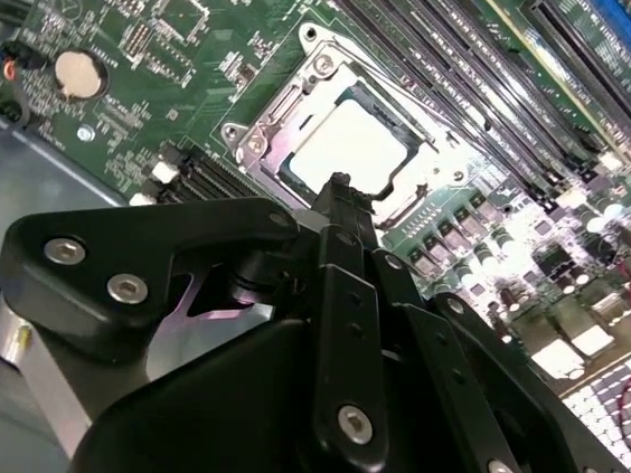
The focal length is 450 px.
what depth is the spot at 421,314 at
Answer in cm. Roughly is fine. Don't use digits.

ten centimetres

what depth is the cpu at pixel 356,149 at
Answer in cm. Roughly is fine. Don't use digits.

twenty centimetres

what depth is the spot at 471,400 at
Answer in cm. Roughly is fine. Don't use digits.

eight centimetres

